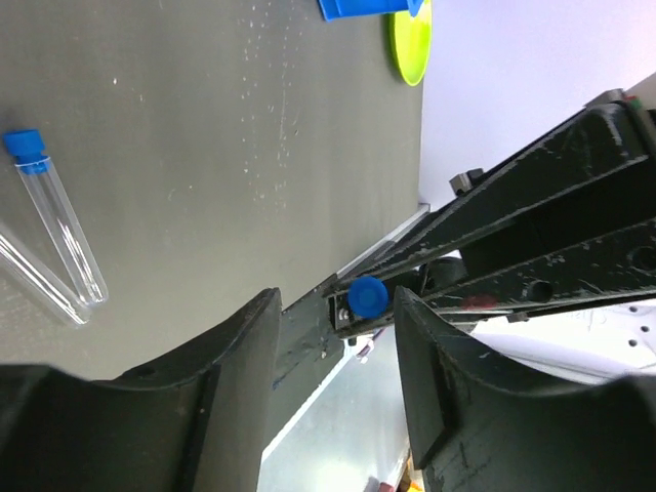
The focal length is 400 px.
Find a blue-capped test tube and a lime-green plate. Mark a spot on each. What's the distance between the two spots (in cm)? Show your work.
Blue-capped test tube: at (37, 171), depth ~ 16.8 cm
Lime-green plate: at (408, 31), depth ~ 53.5 cm
Gap in the image plane ~ 34.4 cm
Depth gap = 53.5 - 16.8 = 36.7 cm
Straight-line distance = sqrt(gap in the image plane**2 + depth gap**2) = sqrt(34.4**2 + 36.7**2) = 50.3 cm
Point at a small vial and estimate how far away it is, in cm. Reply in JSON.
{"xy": [18, 261], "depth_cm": 17.2}
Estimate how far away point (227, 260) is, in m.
0.29
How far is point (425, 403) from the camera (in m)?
0.09
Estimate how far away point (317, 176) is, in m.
0.39
